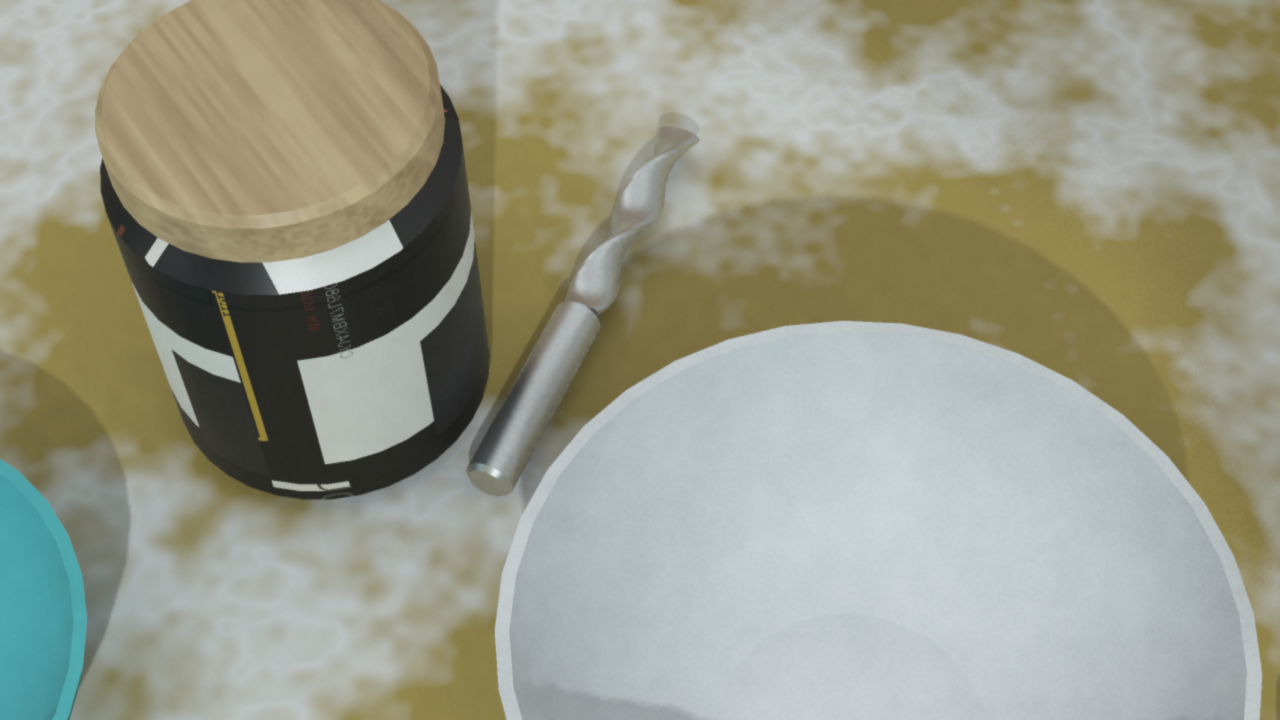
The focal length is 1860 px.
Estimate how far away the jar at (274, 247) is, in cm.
41.6
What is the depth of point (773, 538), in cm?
44.9
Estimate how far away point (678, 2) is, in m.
0.578
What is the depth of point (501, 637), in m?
0.383
